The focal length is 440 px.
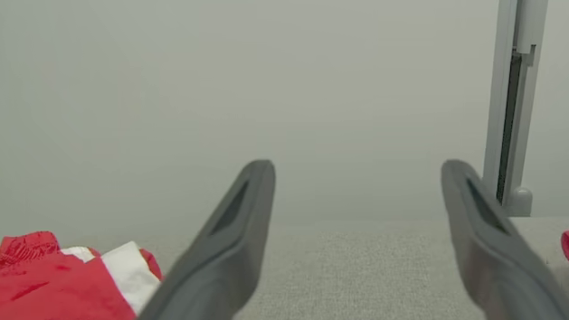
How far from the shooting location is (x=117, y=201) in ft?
2.902

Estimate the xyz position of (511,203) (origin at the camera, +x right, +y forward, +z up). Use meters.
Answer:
(0.429, 0.775, -0.083)

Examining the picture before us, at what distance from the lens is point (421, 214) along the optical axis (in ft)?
2.623

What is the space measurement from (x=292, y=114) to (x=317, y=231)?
34.3cm

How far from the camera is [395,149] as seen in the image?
0.770 meters

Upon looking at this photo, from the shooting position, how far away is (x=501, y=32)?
26.82 inches

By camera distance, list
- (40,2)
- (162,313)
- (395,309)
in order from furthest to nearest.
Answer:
(40,2) → (395,309) → (162,313)

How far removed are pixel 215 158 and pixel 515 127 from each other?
0.543m

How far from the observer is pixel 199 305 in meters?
0.075

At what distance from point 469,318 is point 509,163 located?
548 millimetres

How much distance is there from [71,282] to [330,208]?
0.565 metres

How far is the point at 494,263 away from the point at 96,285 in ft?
0.942

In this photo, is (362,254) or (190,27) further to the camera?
(190,27)

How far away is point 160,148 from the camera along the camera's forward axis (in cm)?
83.7

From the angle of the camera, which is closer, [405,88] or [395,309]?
[395,309]

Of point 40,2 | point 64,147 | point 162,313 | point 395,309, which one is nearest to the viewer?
point 162,313

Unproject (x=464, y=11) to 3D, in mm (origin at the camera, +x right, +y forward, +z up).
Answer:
(288, 678, 241)

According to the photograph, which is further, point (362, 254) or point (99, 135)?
point (99, 135)

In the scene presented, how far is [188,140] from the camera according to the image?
823mm

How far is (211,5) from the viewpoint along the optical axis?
0.742 meters

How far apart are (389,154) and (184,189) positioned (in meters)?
0.379

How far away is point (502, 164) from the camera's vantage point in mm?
780

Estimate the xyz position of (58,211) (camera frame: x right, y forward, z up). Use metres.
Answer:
(-0.411, 0.910, -0.098)
